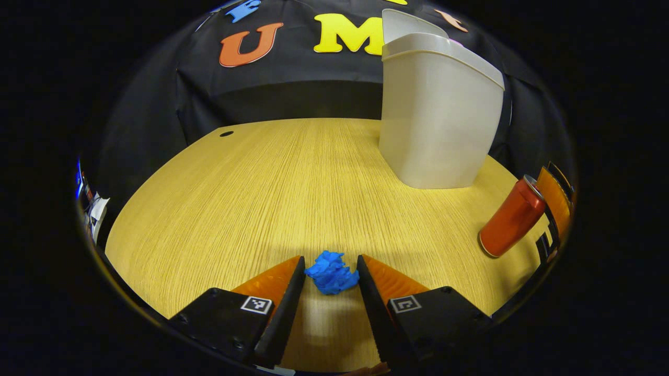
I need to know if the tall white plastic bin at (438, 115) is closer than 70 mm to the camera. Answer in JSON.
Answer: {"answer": false}
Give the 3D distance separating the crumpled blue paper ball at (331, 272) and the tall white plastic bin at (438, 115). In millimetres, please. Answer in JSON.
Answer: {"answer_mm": 222}
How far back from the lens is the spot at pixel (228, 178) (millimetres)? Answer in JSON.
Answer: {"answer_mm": 242}
